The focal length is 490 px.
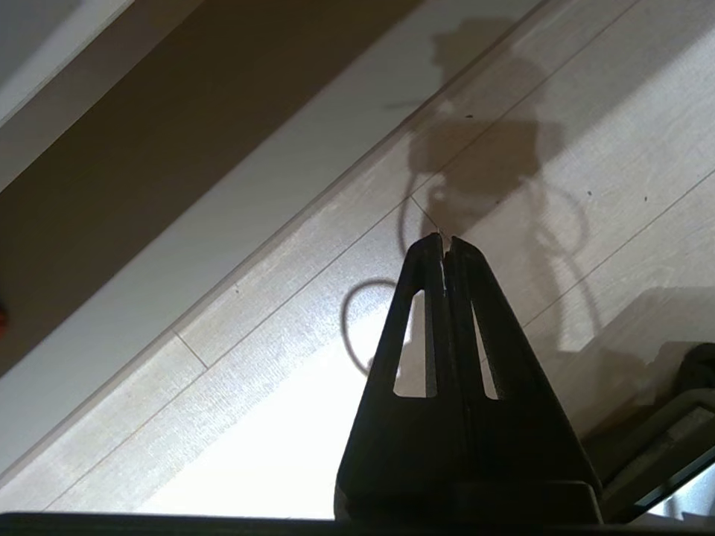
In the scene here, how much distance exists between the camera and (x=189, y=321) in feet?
1.876

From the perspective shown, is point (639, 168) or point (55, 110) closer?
point (55, 110)

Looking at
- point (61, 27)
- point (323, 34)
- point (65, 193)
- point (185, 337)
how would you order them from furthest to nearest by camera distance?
point (185, 337), point (65, 193), point (323, 34), point (61, 27)

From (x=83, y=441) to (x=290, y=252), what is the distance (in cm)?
33.9

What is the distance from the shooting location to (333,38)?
1.484 feet

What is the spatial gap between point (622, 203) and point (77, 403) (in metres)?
0.615

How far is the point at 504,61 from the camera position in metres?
0.511

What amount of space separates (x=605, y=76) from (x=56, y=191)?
57.6 cm

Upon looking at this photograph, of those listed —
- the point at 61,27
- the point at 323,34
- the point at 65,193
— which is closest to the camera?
the point at 61,27

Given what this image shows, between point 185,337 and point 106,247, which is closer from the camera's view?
point 106,247

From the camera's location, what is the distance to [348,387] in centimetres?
56.1

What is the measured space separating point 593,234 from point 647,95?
160 millimetres

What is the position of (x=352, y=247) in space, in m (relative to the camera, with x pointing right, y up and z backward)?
(-0.004, 0.023, -0.547)

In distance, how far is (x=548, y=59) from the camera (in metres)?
0.506

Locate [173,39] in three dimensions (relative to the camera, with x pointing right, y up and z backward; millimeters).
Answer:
(-174, 219, -478)

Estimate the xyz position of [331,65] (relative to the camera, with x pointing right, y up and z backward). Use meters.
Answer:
(-0.024, 0.188, -0.455)

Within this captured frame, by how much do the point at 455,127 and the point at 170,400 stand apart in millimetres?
453

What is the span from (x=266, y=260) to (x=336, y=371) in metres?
0.150

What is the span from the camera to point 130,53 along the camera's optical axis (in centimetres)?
13.0

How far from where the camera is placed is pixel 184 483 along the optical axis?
59.1 cm

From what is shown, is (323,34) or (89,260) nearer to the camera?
(323,34)

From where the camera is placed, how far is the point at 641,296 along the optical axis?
1.696ft

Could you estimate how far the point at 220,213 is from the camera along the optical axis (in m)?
0.481
